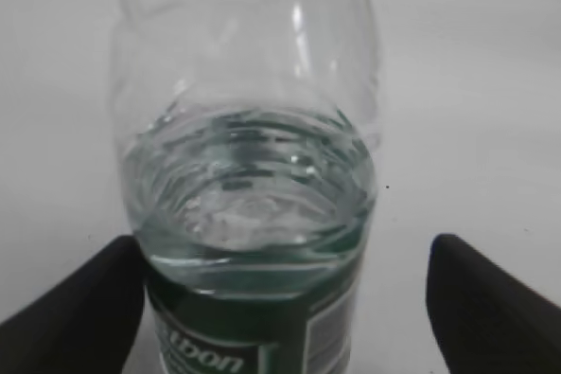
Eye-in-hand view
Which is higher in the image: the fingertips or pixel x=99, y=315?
the fingertips
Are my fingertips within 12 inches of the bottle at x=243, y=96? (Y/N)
Y
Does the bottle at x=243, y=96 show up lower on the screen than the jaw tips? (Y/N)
N
